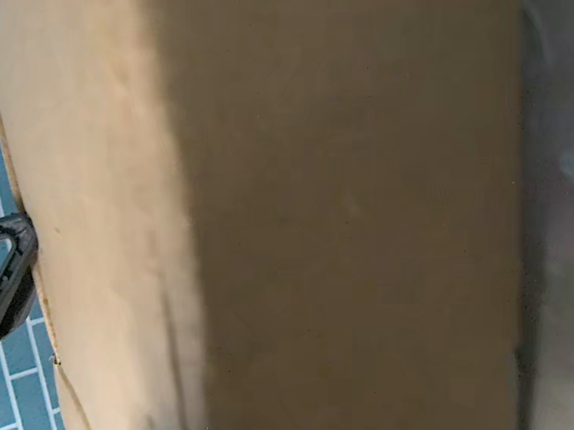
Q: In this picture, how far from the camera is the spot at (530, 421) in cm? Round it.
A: 9
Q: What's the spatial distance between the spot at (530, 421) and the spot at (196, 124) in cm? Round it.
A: 8
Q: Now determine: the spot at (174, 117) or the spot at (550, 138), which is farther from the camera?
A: spot at (550, 138)
